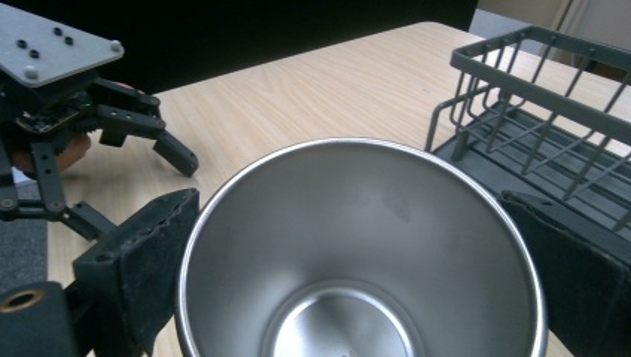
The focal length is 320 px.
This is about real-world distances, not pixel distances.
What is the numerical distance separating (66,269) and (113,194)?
0.072m

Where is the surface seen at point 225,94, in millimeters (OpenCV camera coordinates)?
(-109, -102, 394)

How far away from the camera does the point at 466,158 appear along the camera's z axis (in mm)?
262

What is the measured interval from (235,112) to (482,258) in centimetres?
32.5

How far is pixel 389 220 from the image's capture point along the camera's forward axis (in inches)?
3.75

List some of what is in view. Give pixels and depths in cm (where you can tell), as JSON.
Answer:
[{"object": "wire basket", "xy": [537, 104]}, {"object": "cup", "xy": [350, 216], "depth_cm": 9.8}]

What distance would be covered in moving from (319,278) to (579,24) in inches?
70.10

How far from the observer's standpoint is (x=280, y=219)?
9.3cm

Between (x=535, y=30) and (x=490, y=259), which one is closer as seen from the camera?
(x=490, y=259)

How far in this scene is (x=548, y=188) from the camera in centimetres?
22.8

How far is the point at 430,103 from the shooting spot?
36.6 centimetres

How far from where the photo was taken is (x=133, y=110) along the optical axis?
26.5 cm

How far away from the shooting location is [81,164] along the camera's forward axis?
0.303 m

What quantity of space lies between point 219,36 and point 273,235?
0.778 metres

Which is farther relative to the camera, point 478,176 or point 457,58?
point 478,176

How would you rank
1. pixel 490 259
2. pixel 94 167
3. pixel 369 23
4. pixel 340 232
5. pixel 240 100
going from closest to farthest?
1. pixel 490 259
2. pixel 340 232
3. pixel 94 167
4. pixel 240 100
5. pixel 369 23

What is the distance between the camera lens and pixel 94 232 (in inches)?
8.24

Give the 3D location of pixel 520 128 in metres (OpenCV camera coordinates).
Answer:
(0.165, -0.040, 0.258)
